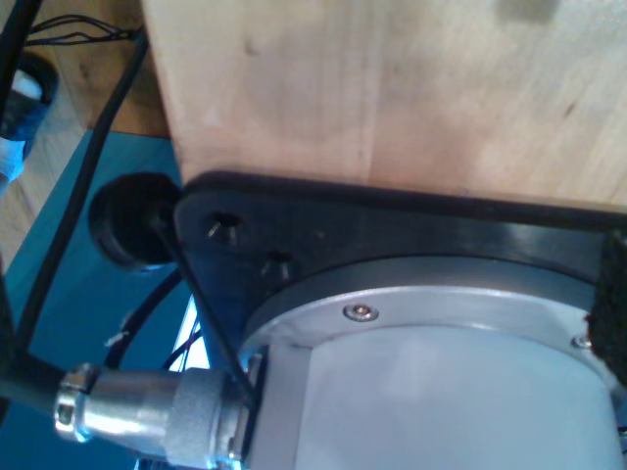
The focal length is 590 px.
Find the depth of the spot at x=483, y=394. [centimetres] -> 12.4 cm
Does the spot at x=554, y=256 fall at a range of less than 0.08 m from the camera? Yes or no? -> No
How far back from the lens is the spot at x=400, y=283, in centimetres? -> 12.4 cm
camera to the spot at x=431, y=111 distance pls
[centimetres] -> 10.5 cm
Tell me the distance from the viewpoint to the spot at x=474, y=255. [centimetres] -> 12.4 cm
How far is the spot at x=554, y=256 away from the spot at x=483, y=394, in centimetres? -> 3.2 cm
